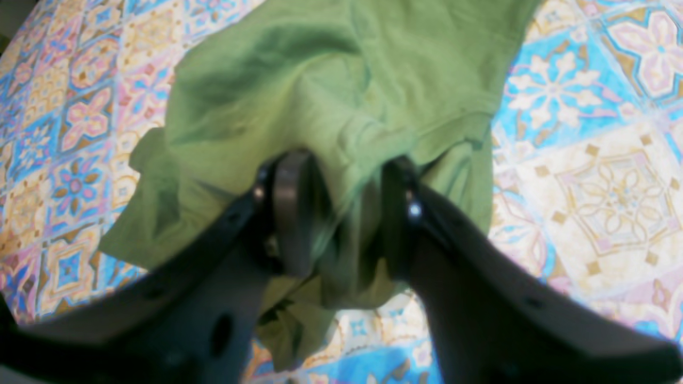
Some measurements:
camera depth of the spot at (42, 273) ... 0.281 metres
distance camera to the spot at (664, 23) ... 0.208 metres
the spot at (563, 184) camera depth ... 0.192 metres
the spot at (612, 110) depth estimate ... 0.199 metres
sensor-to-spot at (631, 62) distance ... 0.206 metres
